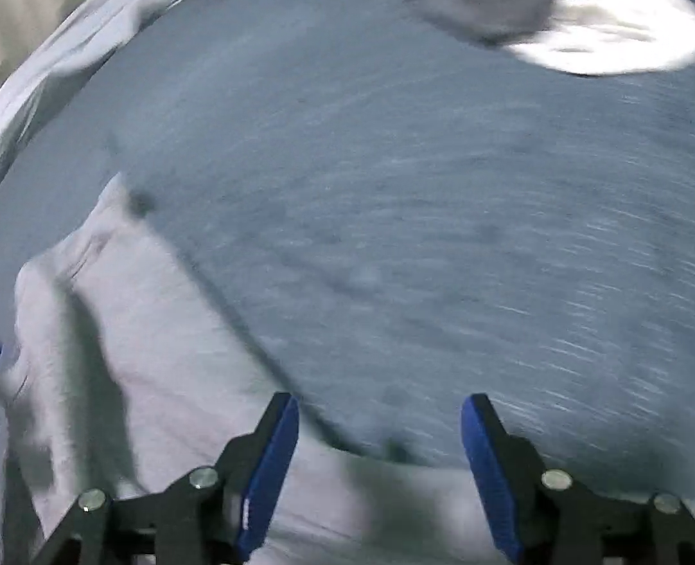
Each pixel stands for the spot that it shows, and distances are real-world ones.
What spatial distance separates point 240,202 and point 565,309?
231 mm

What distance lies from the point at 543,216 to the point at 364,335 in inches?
4.87

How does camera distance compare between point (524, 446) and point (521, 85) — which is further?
point (521, 85)

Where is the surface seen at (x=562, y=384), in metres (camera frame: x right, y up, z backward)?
(0.101, -0.048, -0.162)

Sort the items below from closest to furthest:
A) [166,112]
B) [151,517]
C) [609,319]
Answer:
[151,517]
[609,319]
[166,112]

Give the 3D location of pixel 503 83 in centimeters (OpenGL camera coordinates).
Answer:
(12.3, 16.4, -27.3)

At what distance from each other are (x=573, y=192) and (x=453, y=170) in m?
0.078

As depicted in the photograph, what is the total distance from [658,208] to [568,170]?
65mm

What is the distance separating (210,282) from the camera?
258mm

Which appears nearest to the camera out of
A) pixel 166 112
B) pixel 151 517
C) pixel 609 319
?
pixel 151 517

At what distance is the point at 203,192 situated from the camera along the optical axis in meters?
0.310

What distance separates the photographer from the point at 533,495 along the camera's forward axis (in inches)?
2.62

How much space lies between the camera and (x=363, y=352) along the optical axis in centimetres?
20.2

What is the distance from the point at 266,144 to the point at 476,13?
237 millimetres

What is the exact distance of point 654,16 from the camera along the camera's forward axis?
243 millimetres

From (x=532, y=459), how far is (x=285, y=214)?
22.4 cm

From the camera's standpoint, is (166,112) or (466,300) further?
(166,112)

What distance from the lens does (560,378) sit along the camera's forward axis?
0.538 ft

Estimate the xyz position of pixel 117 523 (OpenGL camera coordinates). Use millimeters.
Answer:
(-52, -51, -63)

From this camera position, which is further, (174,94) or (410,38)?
(174,94)

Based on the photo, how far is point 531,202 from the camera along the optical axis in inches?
8.43

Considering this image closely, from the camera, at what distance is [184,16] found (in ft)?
2.202

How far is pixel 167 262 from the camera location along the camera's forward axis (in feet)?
0.869
